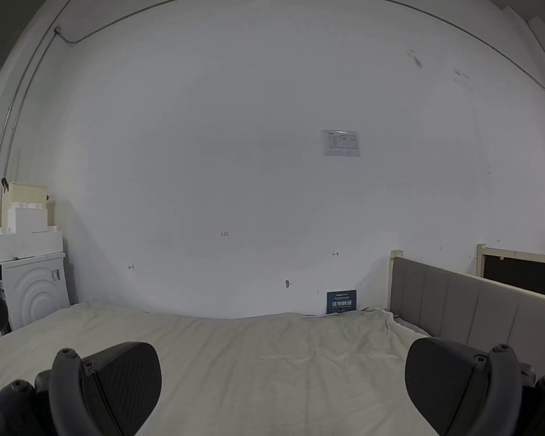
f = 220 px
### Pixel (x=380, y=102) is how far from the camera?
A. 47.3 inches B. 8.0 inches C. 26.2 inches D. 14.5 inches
A. 47.3 inches

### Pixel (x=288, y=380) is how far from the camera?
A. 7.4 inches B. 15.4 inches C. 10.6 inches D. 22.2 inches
D. 22.2 inches

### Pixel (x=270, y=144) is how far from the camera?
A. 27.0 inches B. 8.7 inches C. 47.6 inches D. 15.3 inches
C. 47.6 inches

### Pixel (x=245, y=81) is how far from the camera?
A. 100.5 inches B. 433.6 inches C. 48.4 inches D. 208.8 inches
C. 48.4 inches

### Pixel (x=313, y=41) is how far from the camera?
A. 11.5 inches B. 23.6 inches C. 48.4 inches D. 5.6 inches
C. 48.4 inches

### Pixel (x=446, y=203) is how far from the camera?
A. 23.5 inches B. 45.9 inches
B. 45.9 inches

